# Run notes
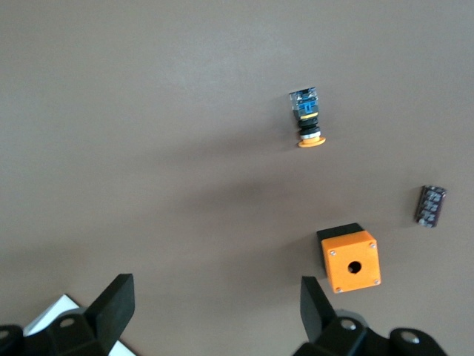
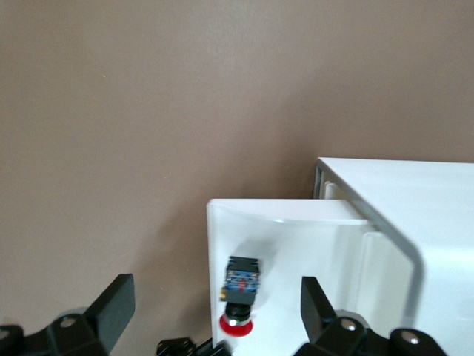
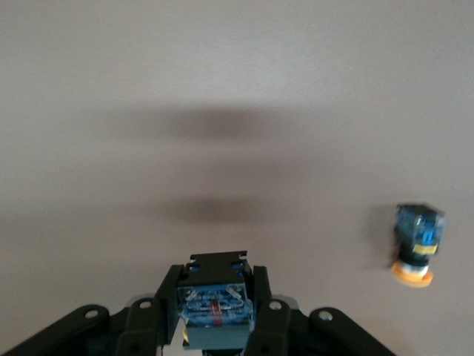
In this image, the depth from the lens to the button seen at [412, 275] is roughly 301 millimeters.
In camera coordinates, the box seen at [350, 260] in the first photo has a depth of 425 millimeters.
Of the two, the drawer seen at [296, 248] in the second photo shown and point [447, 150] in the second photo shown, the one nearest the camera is the drawer seen at [296, 248] in the second photo shown.
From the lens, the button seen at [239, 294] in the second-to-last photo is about 287 millimeters away.
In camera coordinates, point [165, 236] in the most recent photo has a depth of 316 millimeters.
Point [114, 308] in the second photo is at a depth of 126 millimeters.
